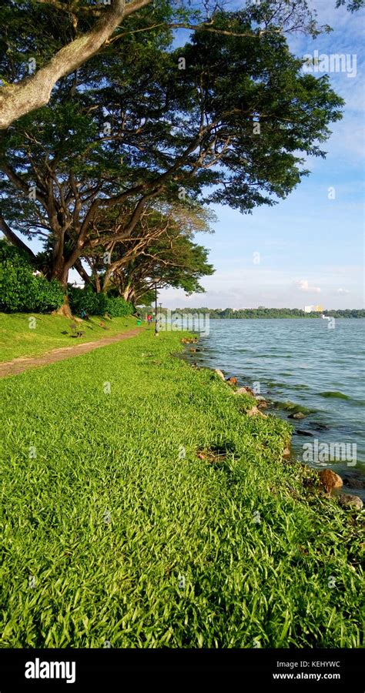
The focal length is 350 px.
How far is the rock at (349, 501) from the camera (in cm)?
402.3
